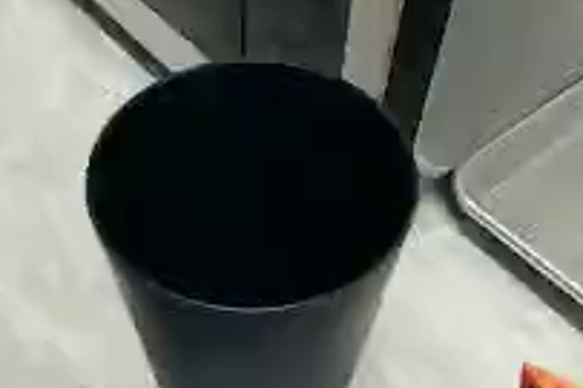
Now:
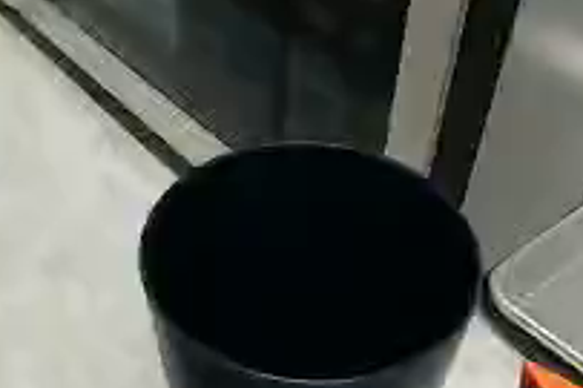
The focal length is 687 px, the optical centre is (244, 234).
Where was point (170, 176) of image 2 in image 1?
[131, 73]
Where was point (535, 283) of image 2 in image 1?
[499, 179]
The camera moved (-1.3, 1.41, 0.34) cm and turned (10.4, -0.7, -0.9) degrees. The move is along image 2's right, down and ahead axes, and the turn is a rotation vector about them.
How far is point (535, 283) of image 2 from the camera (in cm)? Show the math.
In image 1: (499, 179)
Lens distortion: small
Without the rotation = (499, 179) rotated by (-10.4, 0.7, 0.9) degrees = (509, 308)
Shift in x = 509 − 535 = -26 px
Pixels from centre = 509 − 244 = 265 px
Depth = (focal length × move right − pixels from centre × move ahead) / shift = (687 × (-1.3) − 265 × 0.34) / (-26) = (-893.1 − 90.1) / (-26) = -983.2 / (-26) = 37.8 cm
